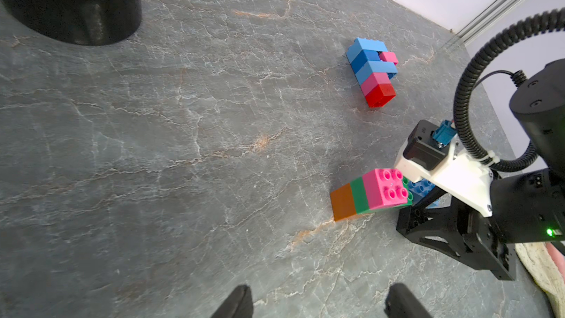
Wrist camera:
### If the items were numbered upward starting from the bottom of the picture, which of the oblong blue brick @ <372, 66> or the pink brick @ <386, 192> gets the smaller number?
The pink brick

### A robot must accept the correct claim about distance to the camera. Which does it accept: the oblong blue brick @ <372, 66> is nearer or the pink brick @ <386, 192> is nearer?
The pink brick is nearer

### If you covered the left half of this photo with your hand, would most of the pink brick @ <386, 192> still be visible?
Yes

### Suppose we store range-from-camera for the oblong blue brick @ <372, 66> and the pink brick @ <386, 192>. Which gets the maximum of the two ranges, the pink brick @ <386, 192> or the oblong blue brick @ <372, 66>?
The oblong blue brick

